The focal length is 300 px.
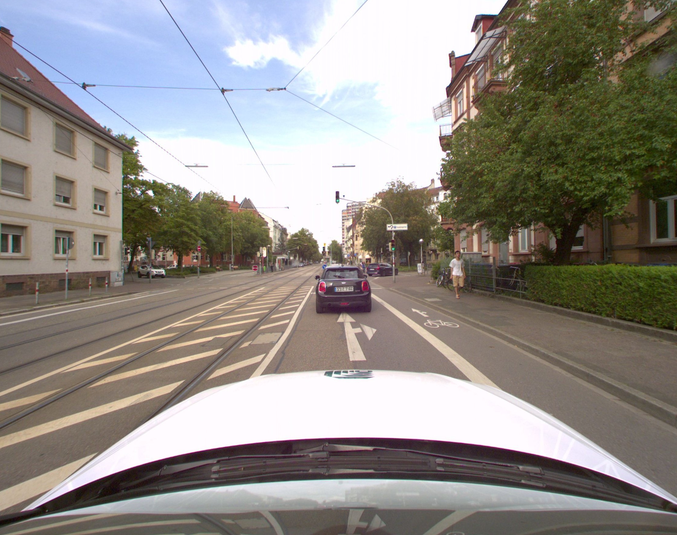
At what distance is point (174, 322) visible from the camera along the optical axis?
8.24m

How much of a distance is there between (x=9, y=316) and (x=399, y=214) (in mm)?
40754

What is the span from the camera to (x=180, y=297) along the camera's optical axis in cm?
1475

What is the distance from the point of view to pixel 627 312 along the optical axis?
18.3 ft

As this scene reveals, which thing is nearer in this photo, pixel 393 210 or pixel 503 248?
pixel 503 248

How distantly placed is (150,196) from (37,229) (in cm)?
1280

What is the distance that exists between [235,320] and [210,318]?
35.0 inches

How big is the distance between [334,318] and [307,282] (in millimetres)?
15760

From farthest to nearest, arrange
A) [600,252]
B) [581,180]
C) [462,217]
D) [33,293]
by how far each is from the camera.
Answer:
[33,293] > [600,252] > [462,217] > [581,180]

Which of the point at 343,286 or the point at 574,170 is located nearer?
the point at 574,170

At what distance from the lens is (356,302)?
840 centimetres

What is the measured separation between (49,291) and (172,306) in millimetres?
10630

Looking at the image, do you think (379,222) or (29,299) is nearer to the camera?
(29,299)

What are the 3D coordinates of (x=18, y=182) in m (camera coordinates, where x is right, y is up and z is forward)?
(-15.99, 4.19, 14.97)

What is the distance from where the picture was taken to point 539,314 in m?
7.48

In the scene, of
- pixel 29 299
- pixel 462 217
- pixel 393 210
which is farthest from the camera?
pixel 393 210

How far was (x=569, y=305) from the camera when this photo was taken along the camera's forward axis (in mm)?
7093

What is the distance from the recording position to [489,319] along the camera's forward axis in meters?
7.07

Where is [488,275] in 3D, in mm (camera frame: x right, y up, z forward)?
(5851, -296, 11347)

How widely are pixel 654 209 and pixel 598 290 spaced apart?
836 centimetres

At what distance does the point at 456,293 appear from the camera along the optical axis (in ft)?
37.1

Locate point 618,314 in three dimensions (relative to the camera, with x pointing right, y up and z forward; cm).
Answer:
(560, -92, 581)

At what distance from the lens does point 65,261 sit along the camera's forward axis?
1752cm
